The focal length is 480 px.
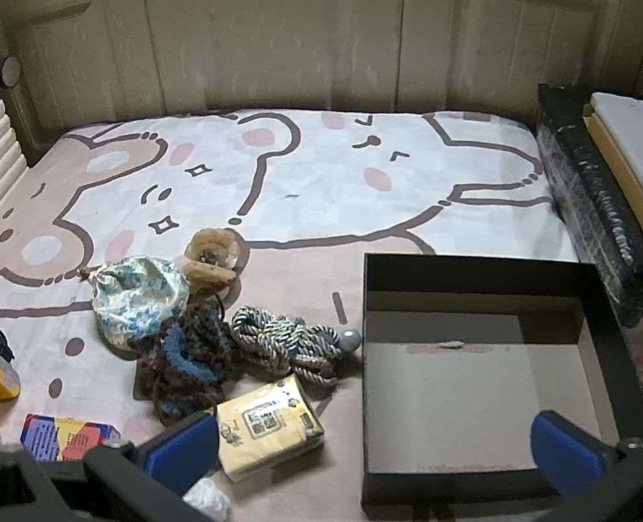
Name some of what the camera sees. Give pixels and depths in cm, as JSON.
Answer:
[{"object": "black box", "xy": [490, 379], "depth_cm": 35.9}]

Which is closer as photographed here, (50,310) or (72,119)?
(50,310)

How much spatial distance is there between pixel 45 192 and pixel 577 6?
72.8 cm

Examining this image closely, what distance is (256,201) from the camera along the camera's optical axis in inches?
20.38

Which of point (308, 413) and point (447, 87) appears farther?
point (447, 87)

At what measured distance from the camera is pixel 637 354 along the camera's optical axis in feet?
1.29

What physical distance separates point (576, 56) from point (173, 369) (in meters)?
0.61

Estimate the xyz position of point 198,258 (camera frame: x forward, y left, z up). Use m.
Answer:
(0.427, 0.111, 0.004)

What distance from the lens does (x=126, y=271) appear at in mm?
418

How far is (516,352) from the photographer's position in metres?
0.37

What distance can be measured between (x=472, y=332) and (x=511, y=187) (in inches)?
8.58

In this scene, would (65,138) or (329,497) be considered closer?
(329,497)

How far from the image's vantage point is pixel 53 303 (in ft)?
1.41

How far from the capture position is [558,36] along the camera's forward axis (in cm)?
52.7

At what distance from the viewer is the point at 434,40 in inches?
22.31

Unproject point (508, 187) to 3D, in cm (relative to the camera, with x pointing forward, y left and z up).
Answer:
(52.3, -21.3, 8.8)

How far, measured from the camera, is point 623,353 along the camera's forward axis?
29.7 centimetres

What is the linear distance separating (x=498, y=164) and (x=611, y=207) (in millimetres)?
184
